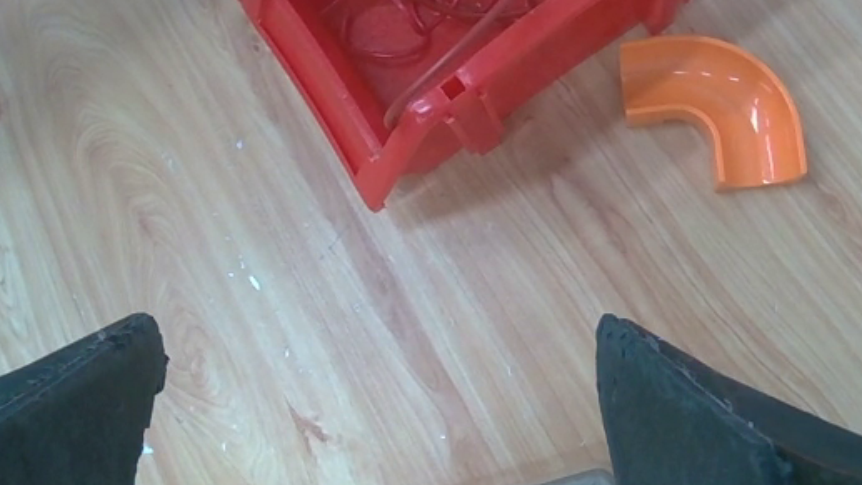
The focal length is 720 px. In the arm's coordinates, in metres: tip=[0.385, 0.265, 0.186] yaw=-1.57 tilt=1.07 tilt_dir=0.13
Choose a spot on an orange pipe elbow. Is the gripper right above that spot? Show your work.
Orange pipe elbow: at (699, 82)
Going straight down, the gripper lands at: (480, 357)
Offset right in the image: about 0.094 m
Offset up in the image: about 0.107 m
Image right, in the arm's axes = (cos(yaw), sin(yaw)) = (cos(-1.57), sin(-1.57)) = (0.001, -1.000)
Image up, in the arm's axes = (-sin(yaw), cos(yaw)) = (1.000, 0.001)
Move = offset right * image right + offset up * image up = 0.094 * (0.001, -1.000) + 0.107 * (1.000, 0.001) = (0.107, -0.094) m
Target = tip + move = (0.385, 0.265) + (0.107, -0.094) = (0.492, 0.171) m
Length of the move = sqrt(0.107^2 + (-0.094)^2) = 0.142 m
Lined up (within 0.02 m)? 0.142 >= 0.02, so no
